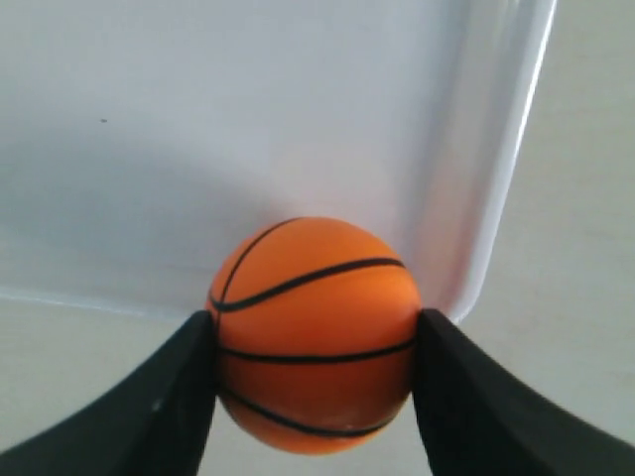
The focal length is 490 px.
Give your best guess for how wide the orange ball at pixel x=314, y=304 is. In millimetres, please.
It measures about 44 mm.
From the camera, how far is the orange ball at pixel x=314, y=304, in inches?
Somewhere near 4.0 in.
